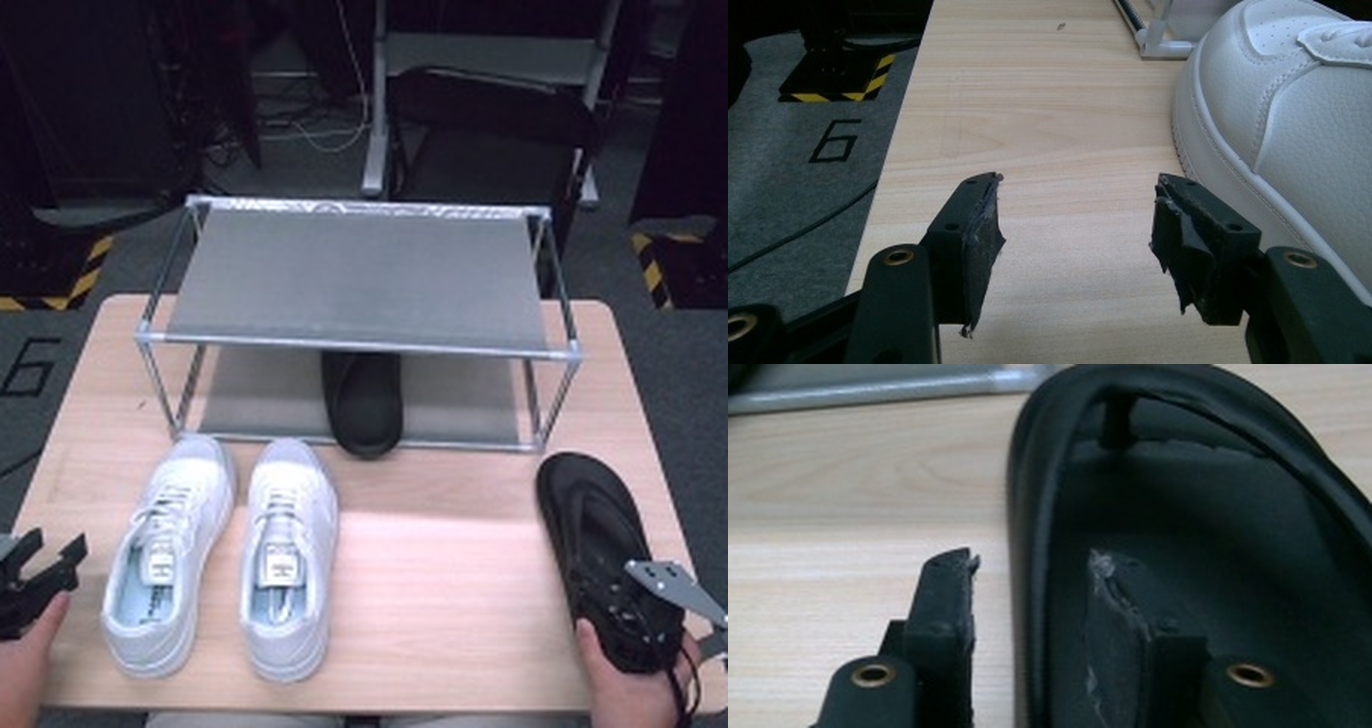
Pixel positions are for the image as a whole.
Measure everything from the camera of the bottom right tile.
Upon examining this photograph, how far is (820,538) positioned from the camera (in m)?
0.22

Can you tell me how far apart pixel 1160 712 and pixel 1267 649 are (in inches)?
4.11

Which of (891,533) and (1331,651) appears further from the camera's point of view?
(891,533)

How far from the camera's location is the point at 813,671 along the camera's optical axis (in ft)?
0.57

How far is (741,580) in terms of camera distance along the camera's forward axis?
20.5 cm

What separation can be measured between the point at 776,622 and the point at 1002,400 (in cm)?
15.6

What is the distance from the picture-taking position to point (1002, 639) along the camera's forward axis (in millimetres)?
178

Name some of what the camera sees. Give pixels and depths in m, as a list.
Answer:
- black sandal [1242,567]: 0.190 m

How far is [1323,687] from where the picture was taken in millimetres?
153

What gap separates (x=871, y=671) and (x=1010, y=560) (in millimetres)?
119

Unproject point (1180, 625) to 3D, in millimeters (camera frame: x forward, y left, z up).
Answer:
(78, -18, -12)

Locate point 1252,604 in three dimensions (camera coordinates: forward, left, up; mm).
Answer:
(181, -65, -19)

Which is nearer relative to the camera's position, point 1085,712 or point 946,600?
point 946,600

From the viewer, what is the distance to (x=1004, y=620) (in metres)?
0.18

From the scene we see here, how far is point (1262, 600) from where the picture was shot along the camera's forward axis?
18.1 centimetres

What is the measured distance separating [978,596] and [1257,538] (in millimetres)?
102

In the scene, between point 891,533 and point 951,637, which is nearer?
point 951,637

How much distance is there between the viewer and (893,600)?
192 millimetres
